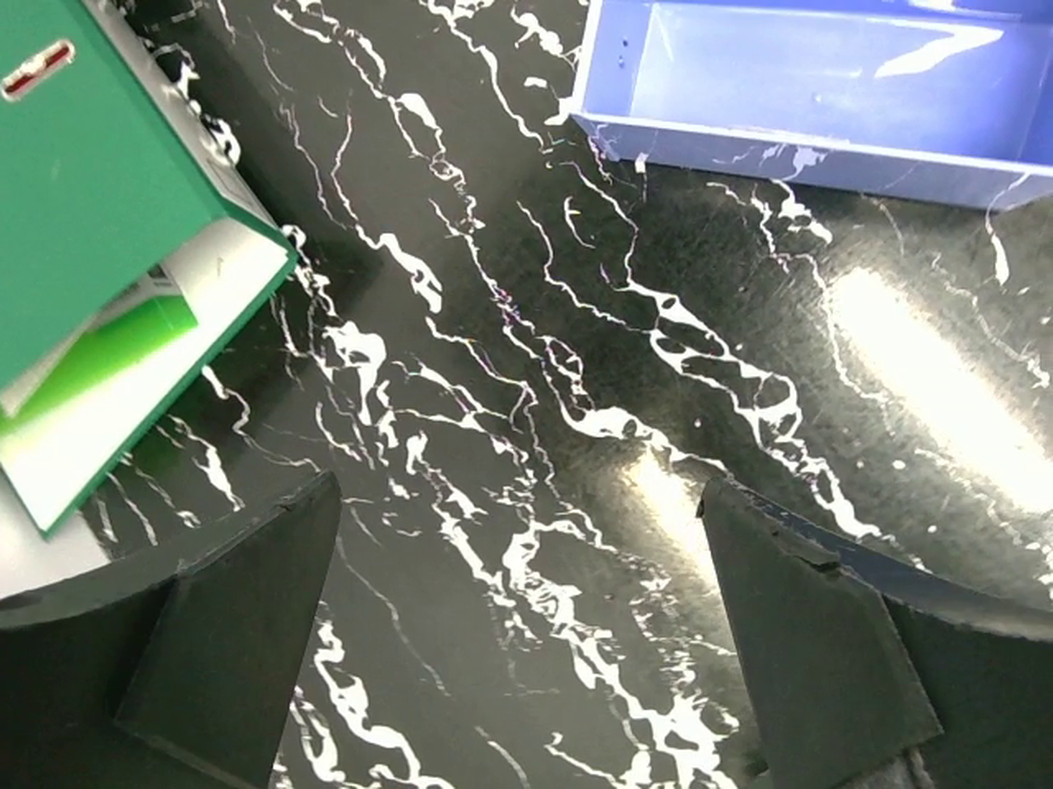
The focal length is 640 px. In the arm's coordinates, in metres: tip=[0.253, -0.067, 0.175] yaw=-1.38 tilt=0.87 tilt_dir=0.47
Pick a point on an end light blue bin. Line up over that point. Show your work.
End light blue bin: pixel (918, 99)
Spot straight below the gripper: (632, 426)
Offset right in the picture: about 0.117 m
Offset up in the picture: about 0.140 m
Picture right, in the arm's axes = (cos(yaw), sin(yaw)) = (cos(-1.38), sin(-1.38)) = (0.190, -0.982)
Picture up, in the arm's axes = (-sin(yaw), cos(yaw)) = (0.982, 0.190)
Move = offset right * picture right + offset up * picture up = 0.117 * (0.190, -0.982) + 0.140 * (0.982, 0.190) = (0.160, -0.088) m
Target = tip + move = (0.253, -0.067) + (0.160, -0.088) = (0.413, -0.155) m
Distance to move = sqrt(0.160^2 + (-0.088)^2) = 0.183 m
Already lined up (within 0.02 m)? 0.183 >= 0.02, so no
